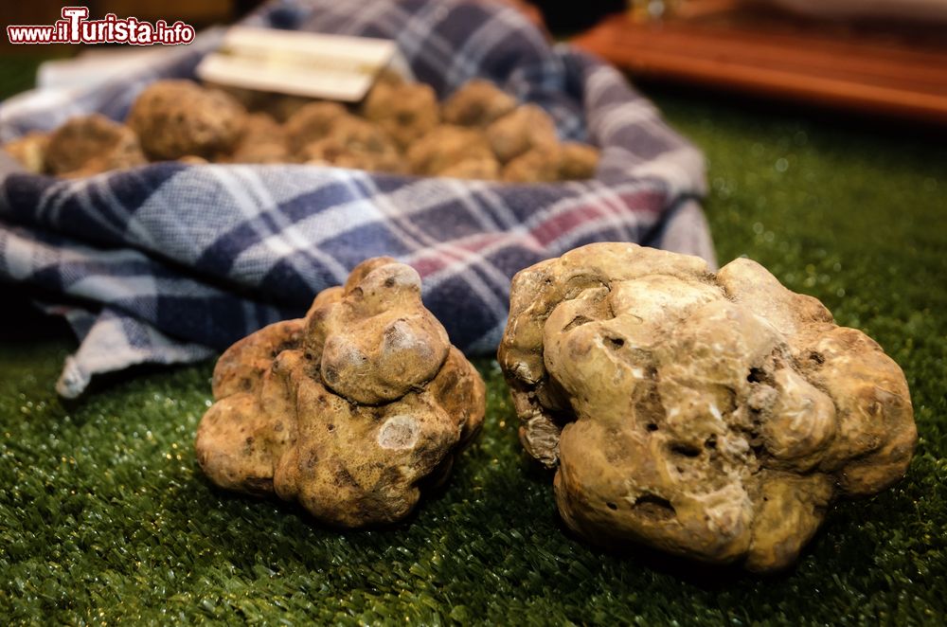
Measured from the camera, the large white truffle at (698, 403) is 32.4 centimetres away.
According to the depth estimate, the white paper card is 55.3 centimetres from the camera.
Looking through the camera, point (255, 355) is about 38.0 centimetres away.
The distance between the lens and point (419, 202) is 45.9 centimetres.
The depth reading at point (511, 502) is 37.5 centimetres.
